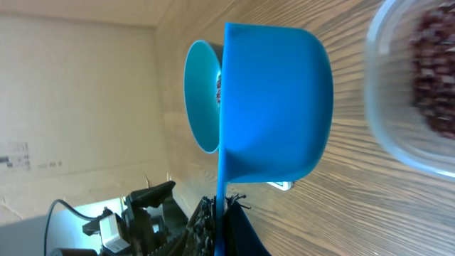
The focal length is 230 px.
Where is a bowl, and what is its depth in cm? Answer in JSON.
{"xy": [202, 64], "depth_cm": 39.3}
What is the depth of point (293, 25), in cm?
30.3
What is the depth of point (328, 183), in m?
0.284
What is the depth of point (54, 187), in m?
0.881
